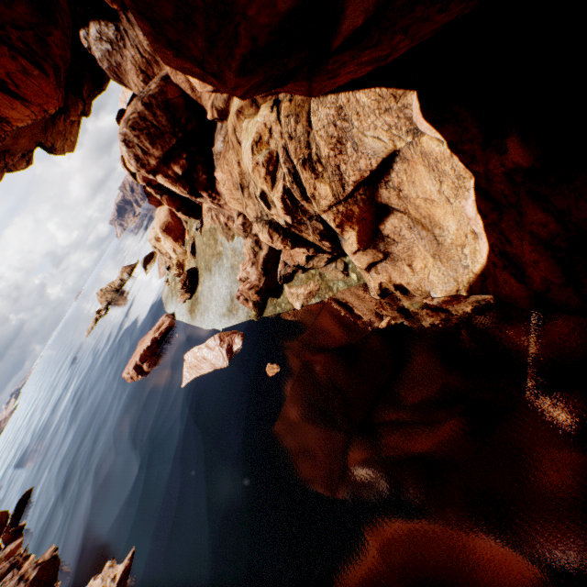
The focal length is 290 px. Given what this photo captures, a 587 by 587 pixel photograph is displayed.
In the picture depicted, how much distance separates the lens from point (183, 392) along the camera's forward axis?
11.8 m

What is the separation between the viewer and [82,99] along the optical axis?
1998 centimetres

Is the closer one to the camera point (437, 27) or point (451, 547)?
point (437, 27)

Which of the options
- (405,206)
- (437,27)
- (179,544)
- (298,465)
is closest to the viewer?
(437,27)

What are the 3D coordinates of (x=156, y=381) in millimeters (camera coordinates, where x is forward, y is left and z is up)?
(14844, 6935, -4430)

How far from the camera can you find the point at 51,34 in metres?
13.3

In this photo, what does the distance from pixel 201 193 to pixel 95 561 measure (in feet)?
44.0

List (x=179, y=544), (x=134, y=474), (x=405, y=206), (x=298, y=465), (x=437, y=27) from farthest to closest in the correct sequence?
(x=134, y=474), (x=179, y=544), (x=298, y=465), (x=405, y=206), (x=437, y=27)

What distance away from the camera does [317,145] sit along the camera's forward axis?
4.95 metres

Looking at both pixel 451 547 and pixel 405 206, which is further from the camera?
pixel 405 206

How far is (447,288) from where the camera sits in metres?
5.39

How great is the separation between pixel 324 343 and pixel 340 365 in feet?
2.83

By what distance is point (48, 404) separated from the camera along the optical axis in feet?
153

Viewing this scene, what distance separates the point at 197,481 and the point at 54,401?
46899mm

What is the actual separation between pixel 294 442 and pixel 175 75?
8969mm

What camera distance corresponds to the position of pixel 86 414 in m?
23.0

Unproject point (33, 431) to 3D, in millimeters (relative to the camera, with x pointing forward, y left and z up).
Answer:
(43594, 38621, -20503)

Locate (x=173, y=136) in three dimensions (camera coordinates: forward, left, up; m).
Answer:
(7.59, 3.09, 4.07)

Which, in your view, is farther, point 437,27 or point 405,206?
point 405,206

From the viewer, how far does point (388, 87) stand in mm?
4258

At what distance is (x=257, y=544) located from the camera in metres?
5.90

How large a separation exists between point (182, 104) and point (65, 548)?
18.9m

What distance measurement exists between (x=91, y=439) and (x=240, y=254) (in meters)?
17.2
